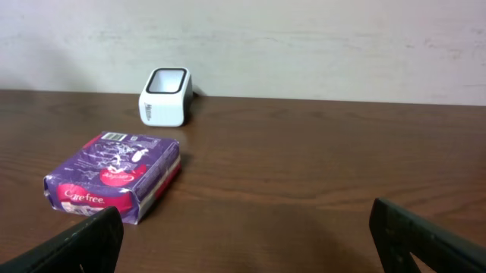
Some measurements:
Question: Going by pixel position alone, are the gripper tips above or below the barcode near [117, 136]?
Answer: Below

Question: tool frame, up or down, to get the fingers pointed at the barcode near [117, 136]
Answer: Down

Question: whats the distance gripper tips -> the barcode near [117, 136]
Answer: Roughly 312 millimeters

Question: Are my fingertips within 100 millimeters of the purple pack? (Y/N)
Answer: N

